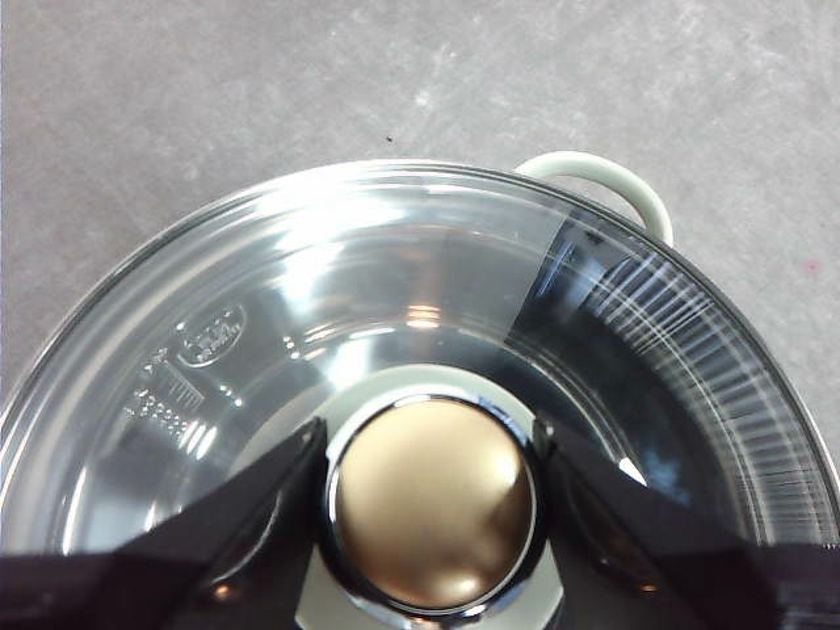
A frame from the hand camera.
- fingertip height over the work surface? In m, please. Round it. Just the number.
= 0.18
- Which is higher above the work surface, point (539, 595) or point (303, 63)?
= point (539, 595)
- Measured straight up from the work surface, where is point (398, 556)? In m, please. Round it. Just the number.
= 0.20
